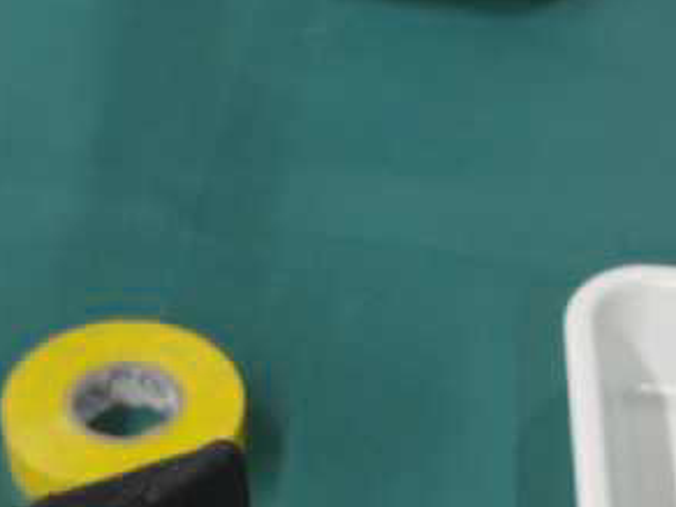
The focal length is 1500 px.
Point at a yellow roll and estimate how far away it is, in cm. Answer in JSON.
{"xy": [151, 373], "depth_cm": 47.3}
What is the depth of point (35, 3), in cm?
63.2
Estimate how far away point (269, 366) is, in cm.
50.4
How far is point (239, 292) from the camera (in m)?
0.53
